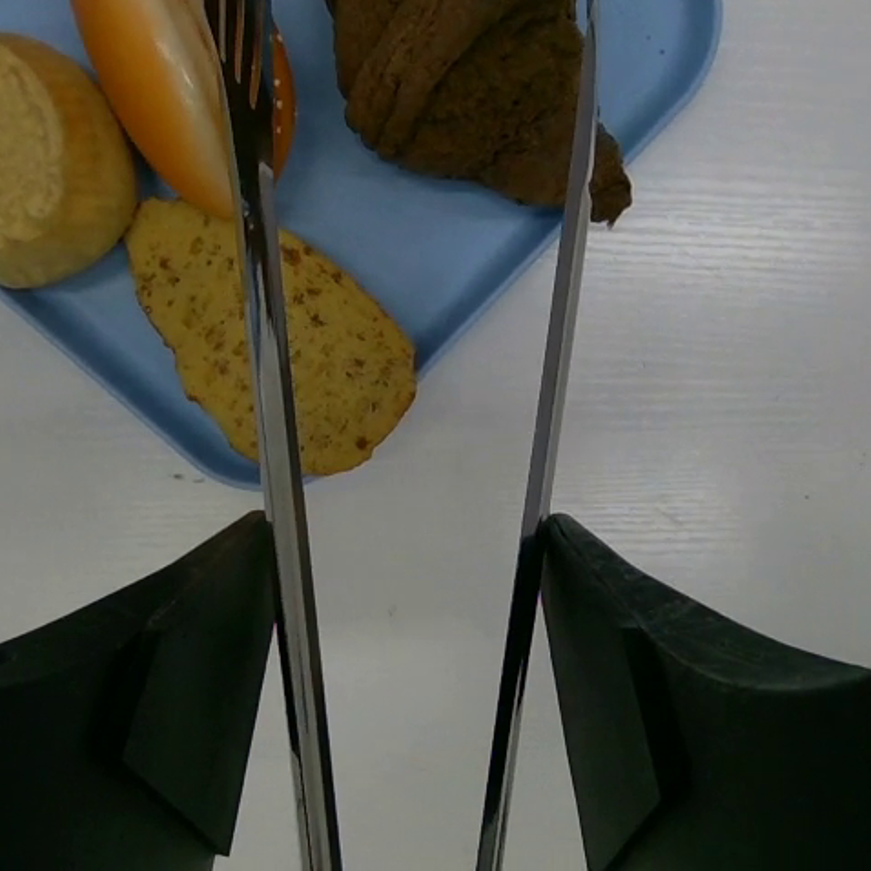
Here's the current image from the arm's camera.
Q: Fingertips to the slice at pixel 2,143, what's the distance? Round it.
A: 15 cm
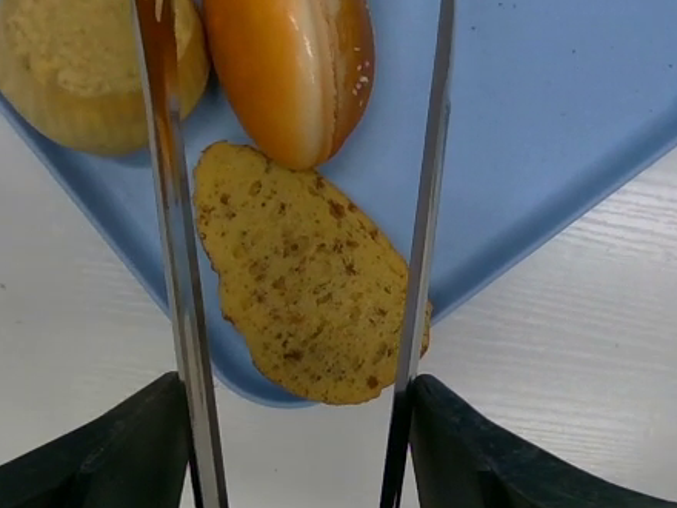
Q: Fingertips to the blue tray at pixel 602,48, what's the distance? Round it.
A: 16 cm
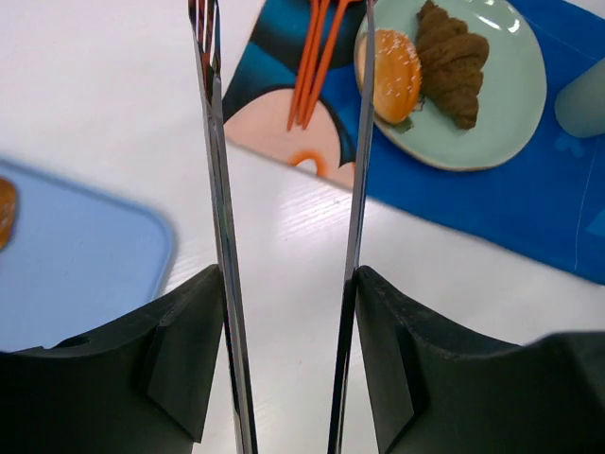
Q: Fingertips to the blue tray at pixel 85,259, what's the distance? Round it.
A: 23 cm
